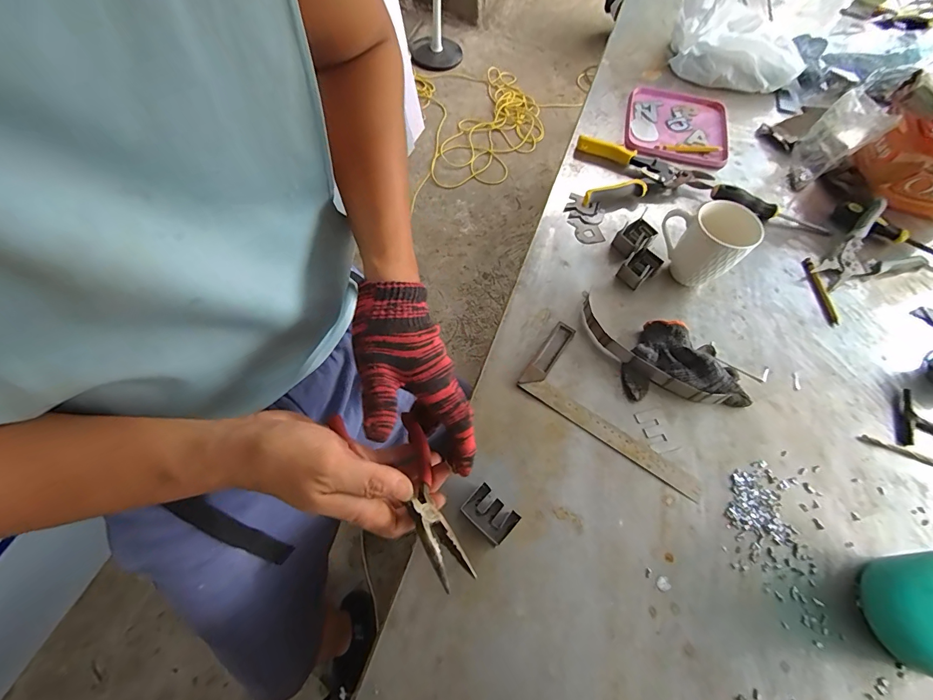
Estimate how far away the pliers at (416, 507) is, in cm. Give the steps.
Edges: (329, 418), (449, 589)
Actual size across the line of sight ≈ 16.5 cm
Apparent size = √((449 − 329)² + (589 − 418)²) = 209 px
Focal length ≈ 400 px
Depth = focal length × actual size / apparent size = 400 × 16.5 / 209 = 31.6 cm
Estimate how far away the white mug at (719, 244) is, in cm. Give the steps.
Edges: (662, 232), (765, 232)
Actual size across the line of sight ≈ 14.8 cm
Apparent size = 765 − 662 = 103 px
Depth = focal length × actual size / apparent size = 400 × 14.8 / 103 = 57.5 cm
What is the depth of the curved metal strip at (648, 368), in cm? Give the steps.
Edges: (581, 304), (719, 404)
Actual size across the line of sight ≈ 22.7 cm
Apparent size = √((719 − 581)² + (404 − 304)²) = 170 px
Depth = focal length × actual size / apparent size = 400 × 22.7 / 170 = 53.4 cm
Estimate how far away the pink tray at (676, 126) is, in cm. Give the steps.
Edges: (625, 118), (728, 138)
Actual size across the line of sight ≈ 20.1 cm
Apparent size = √((728 − 625)² + (138 − 118)²) = 105 px
Depth = focal length × actual size / apparent size = 400 × 20.1 / 105 = 76.6 cm
